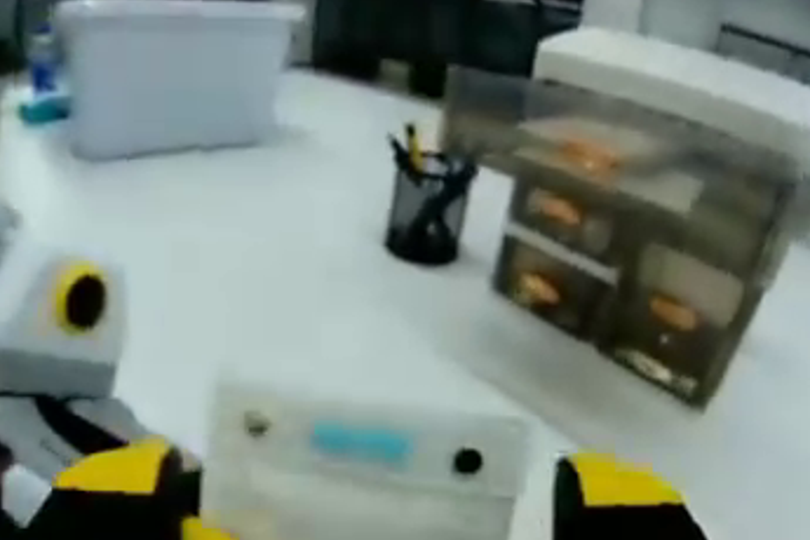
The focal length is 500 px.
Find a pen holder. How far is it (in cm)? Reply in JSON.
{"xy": [428, 203], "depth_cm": 47.8}
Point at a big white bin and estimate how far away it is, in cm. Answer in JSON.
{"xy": [167, 73], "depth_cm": 67.1}
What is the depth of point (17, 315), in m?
0.137
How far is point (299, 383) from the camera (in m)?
0.310
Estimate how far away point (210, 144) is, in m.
0.781
